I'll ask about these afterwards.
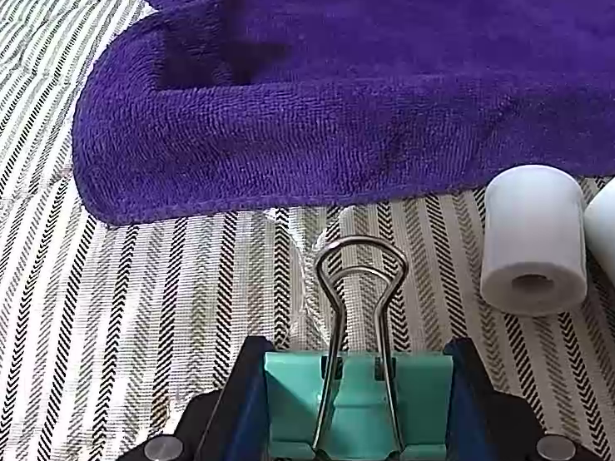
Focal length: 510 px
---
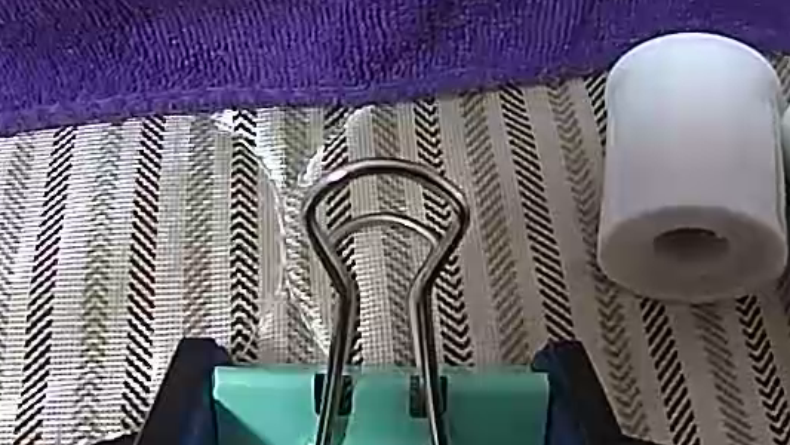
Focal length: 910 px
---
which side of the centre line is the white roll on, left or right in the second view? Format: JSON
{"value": "right"}
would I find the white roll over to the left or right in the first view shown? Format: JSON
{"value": "right"}
